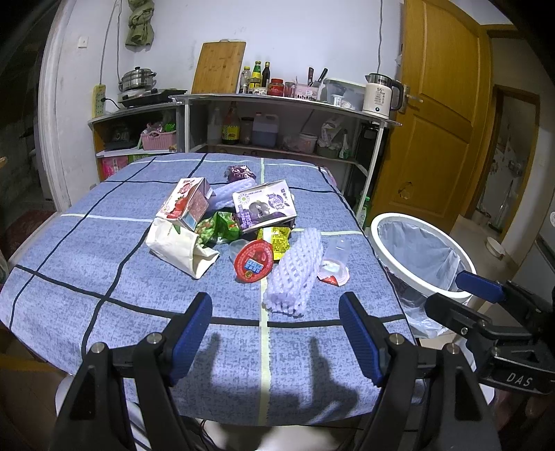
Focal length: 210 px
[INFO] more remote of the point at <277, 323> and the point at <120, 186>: point at <120, 186>
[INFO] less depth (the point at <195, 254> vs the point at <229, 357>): point at <229, 357>
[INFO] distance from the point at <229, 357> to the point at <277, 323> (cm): 5.4
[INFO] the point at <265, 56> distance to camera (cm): 102.0
